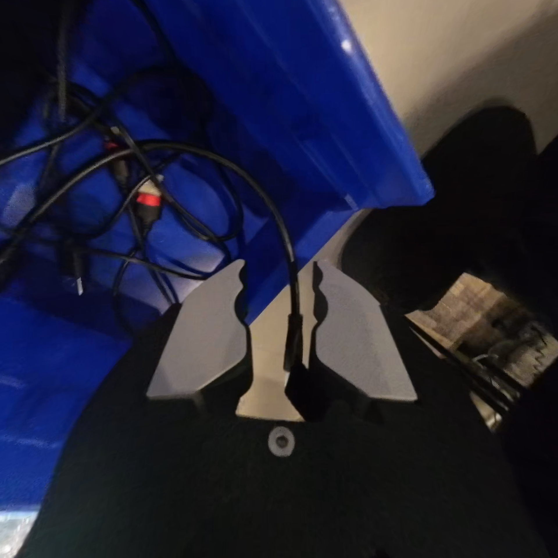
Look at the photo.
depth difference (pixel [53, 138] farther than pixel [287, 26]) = 4.8 centimetres
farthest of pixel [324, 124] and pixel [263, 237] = pixel [263, 237]
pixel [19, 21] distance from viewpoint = 10.4 centimetres
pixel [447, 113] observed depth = 17.7 centimetres
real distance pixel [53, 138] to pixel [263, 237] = 11.7 centimetres
